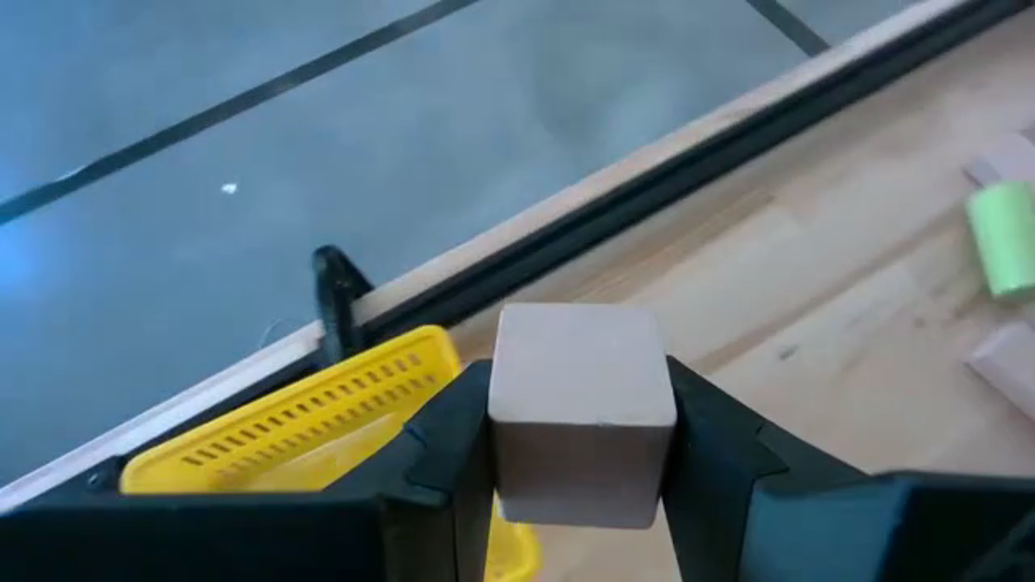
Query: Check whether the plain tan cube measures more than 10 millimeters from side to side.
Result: yep
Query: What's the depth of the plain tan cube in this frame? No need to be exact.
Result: 80 millimeters
